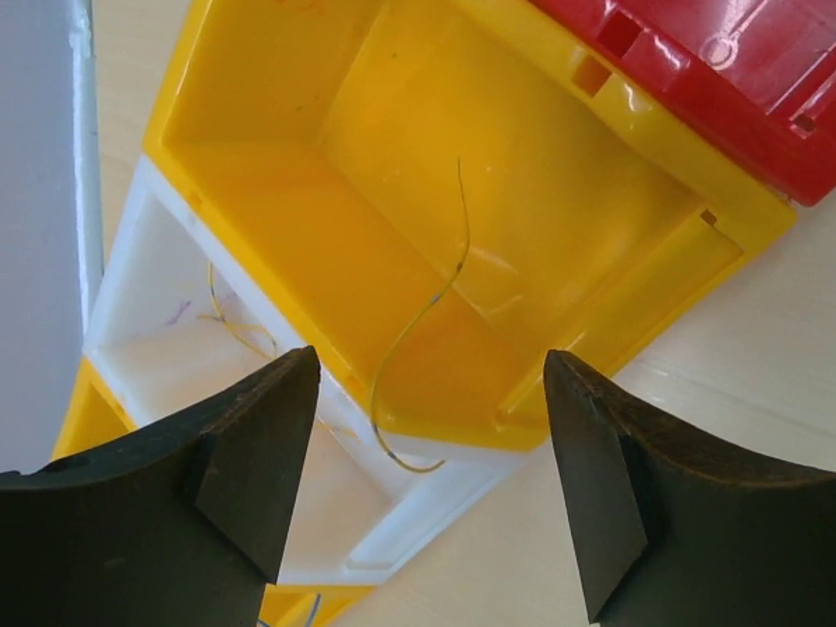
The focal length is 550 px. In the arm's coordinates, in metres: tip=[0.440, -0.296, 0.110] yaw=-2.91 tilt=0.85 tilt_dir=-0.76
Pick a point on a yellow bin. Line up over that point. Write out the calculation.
Yellow bin: at (337, 83)
Where the gripper would land: (547, 302)
Offset right in the picture ≈ -0.094 m
Offset up in the picture ≈ 0.089 m
Picture right, in the arm's axes = (cos(yaw), sin(yaw)) = (cos(-2.91), sin(-2.91)) = (-0.973, -0.230)
Picture up, in the arm's axes = (-sin(yaw), cos(yaw)) = (0.230, -0.973)
Move = offset right * picture right + offset up * picture up = -0.094 * (-0.973, -0.230) + 0.089 * (0.230, -0.973) = (0.112, -0.065) m
Target = tip + move = (0.440, -0.296) + (0.112, -0.065) = (0.552, -0.361) m
Length of the move = sqrt(0.112^2 + (-0.065)^2) = 0.129 m
Lined up before moving (within 0.02 m)? 0.129 >= 0.02, so no
